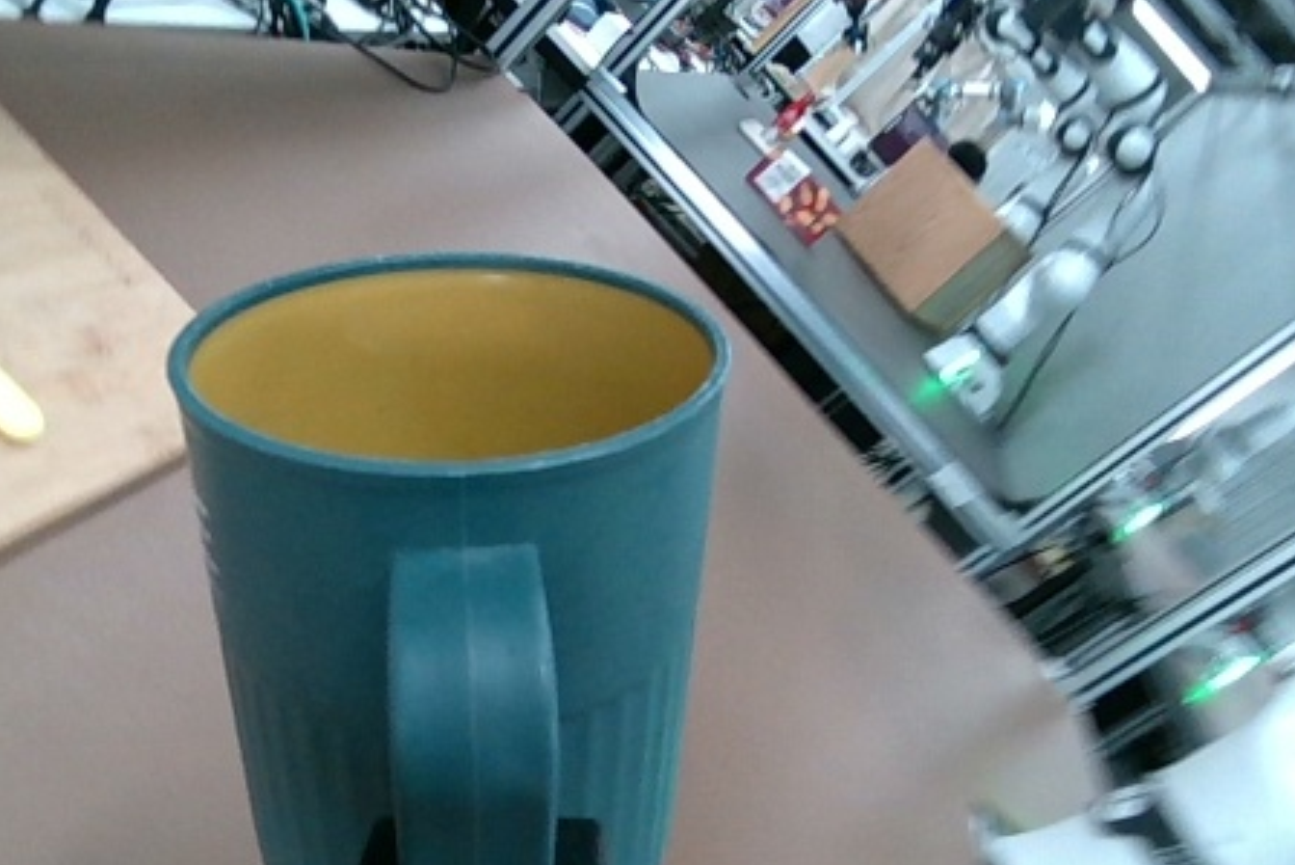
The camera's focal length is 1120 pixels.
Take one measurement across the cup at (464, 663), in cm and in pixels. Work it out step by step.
Physical span ≈ 6.7 cm
Edge pixels: (235, 707), (692, 620)
Span in the image = √((692 − 235)² + (707 − 620)²) = 465 px
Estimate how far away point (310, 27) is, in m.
1.08
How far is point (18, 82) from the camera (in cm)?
64.1
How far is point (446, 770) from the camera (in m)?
0.12
